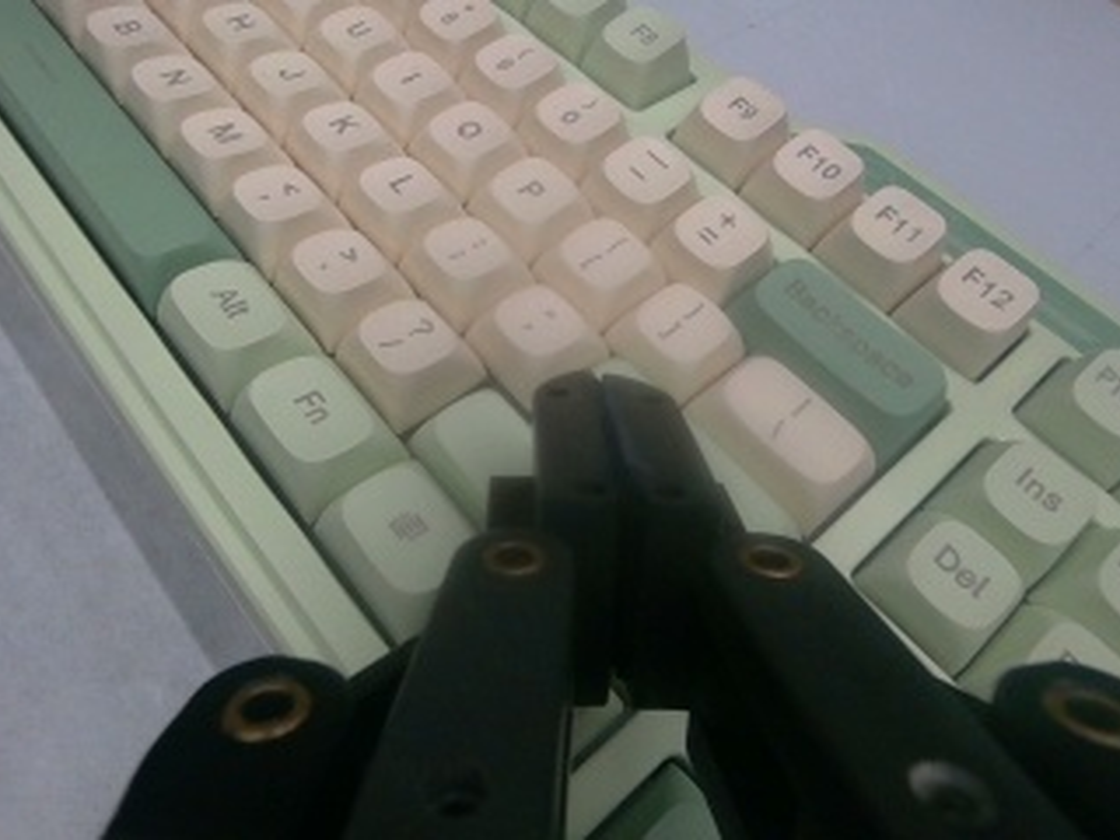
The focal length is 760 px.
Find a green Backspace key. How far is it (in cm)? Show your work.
Location: (841, 348)
Endpoints: (760, 281), (926, 426)
Apparent size = sqrt((926 - 760)**2 + (426 - 281)**2) = 220 px
Physical size ~ 3.5 cm
Depth = focal length * physical size / apparent size = 760 * 3.5 / 220 = 12.1 cm
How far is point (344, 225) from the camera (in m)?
0.131
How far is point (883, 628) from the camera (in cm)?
6.2
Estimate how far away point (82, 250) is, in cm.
12.7
